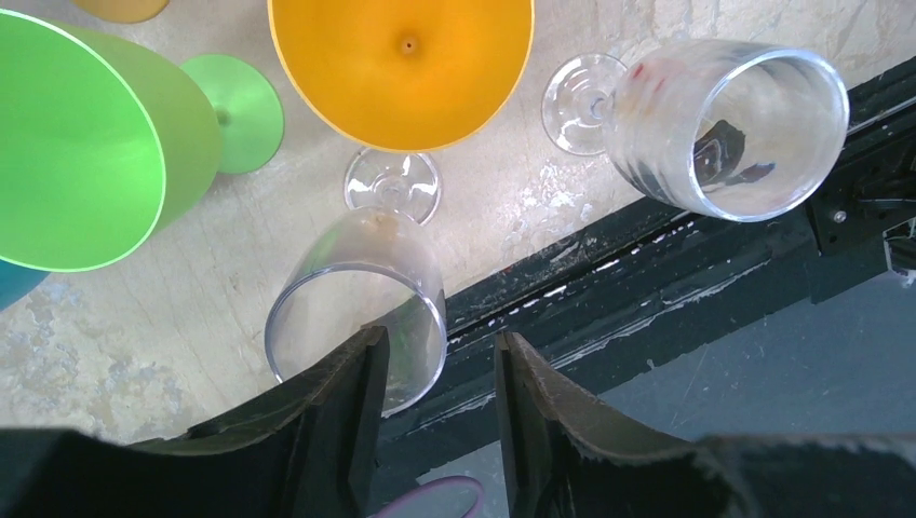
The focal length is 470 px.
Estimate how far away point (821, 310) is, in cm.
39.7
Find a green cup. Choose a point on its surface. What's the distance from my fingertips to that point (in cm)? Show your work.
Where the fingertips would meet: pixel (440, 339), depth ≈ 14.8 cm
Green cup: pixel (112, 130), depth ≈ 21.9 cm
Forward = object depth - fingertip depth = 21.9 - 14.8 = 7.1 cm
Right of the fingertips ≈ -16.1 cm
Down from the fingertips ≈ -8.8 cm
Total distance = sqrt(forward^2 + right^2 + down^2) = sqrt(7.1^2 + (-16.1)^2 + (-8.8)^2) = 19.7 cm
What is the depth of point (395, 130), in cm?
17.5
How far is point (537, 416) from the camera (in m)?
0.08
